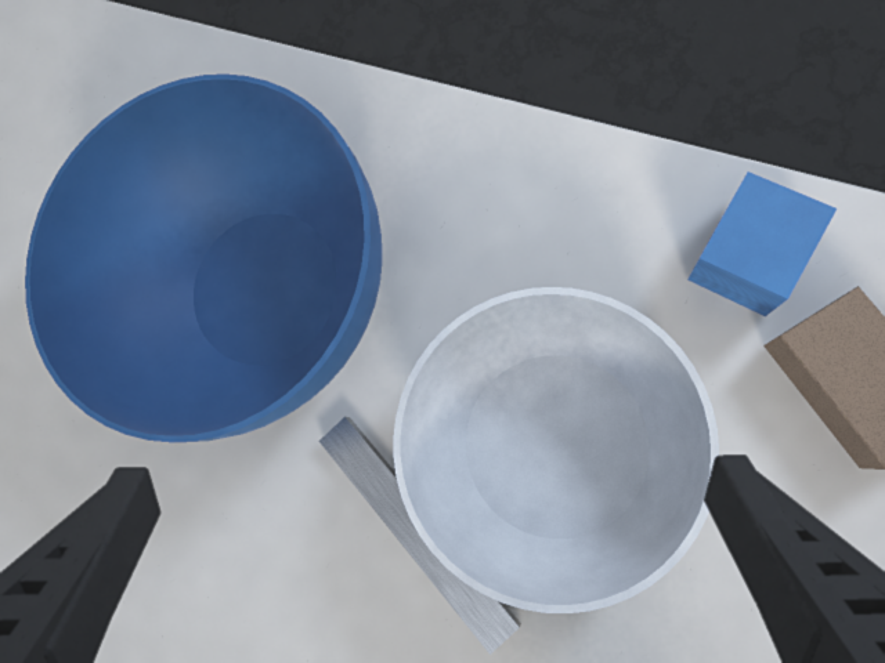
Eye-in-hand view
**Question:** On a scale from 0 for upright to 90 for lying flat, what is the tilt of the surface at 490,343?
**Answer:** 22°.

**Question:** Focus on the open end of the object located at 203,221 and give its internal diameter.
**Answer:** 21.6 centimetres.

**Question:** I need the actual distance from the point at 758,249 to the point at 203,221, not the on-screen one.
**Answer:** 37.2 centimetres.

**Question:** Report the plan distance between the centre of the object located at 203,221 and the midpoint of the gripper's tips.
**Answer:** 23.5 centimetres.

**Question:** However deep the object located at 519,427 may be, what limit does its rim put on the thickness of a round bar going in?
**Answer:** 15.9 centimetres.

